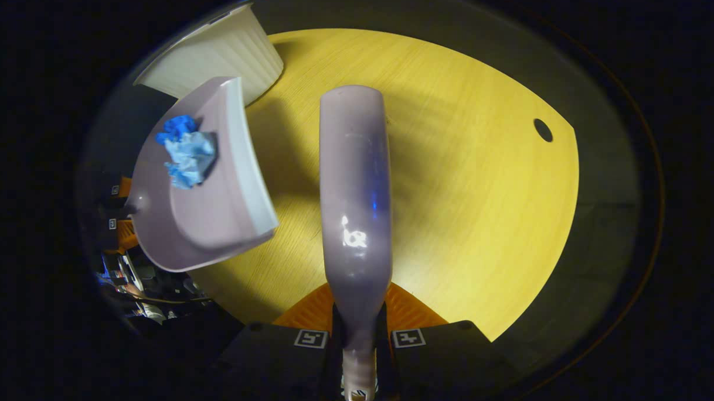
Can you see whether the spot at (339, 144) or the spot at (492, 158) is farther from the camera? the spot at (492, 158)
Along the viewing direction, how far away is the mauve broom seen at (355, 192)? Roughly is fine. approx. 0.09 m
Camera distance of the spot at (421, 96)? Roughly is fine. approx. 0.24 m
Checking: how far is the spot at (336, 159) from my camera right now? Roughly is fine. approx. 0.09 m
Given the spot at (473, 103) and the spot at (358, 247), return the one farther from the camera. the spot at (473, 103)
From this vantage point, how far off is the spot at (441, 164)? Roughly is fine. approx. 0.24 m
Distance between the spot at (492, 158) and the mauve broom seen at (355, 192) please
Roughly is fine. approx. 0.28 m
